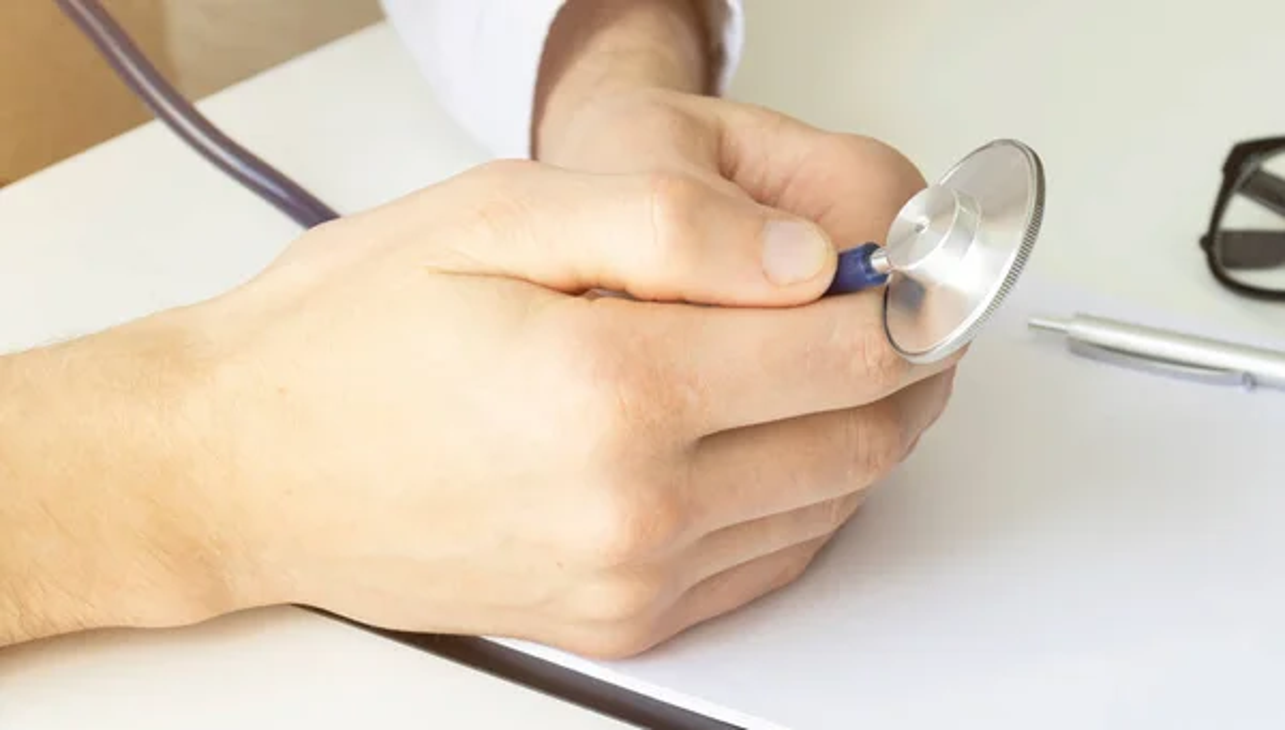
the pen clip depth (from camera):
432 millimeters
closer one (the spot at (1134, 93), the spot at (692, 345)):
the spot at (692, 345)
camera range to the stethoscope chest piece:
327 millimeters
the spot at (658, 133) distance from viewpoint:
406 millimeters
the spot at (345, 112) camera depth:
538 millimeters
